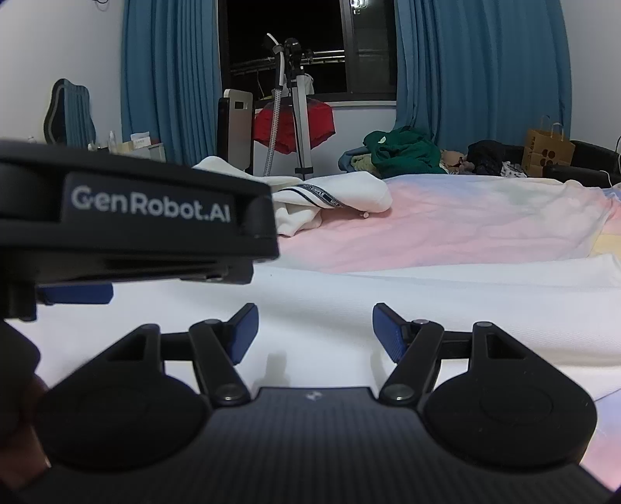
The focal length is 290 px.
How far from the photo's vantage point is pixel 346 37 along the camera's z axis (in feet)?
5.337

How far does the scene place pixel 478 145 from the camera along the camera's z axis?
136.1 cm

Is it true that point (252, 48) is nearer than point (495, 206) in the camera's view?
No

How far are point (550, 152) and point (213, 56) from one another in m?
2.354

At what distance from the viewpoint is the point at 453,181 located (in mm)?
610

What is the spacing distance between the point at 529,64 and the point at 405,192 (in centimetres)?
197.1

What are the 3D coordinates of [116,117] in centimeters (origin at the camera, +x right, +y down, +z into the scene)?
(-156.4, -100.2, 172.1)

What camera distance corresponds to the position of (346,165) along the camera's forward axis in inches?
63.42

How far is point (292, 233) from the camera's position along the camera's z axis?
1.496 feet

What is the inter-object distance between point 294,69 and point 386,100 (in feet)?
2.759

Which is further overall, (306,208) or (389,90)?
(389,90)

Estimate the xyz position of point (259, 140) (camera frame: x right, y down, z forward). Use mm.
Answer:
(-284, -539, 1414)

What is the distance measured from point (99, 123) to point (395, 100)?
211.0 cm

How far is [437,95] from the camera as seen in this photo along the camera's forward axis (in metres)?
1.553

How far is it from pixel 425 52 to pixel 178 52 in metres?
1.689

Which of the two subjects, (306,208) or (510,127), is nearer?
(306,208)

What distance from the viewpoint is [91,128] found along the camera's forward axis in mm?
1428

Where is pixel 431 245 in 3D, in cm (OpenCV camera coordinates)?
(17.1, 0.2, 40.1)

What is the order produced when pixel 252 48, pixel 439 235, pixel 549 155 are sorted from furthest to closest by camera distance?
pixel 252 48
pixel 549 155
pixel 439 235

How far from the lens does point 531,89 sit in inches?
55.75

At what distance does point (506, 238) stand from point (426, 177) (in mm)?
268

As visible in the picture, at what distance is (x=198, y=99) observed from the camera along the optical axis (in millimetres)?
1713

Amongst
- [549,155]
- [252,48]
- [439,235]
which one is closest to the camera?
[439,235]
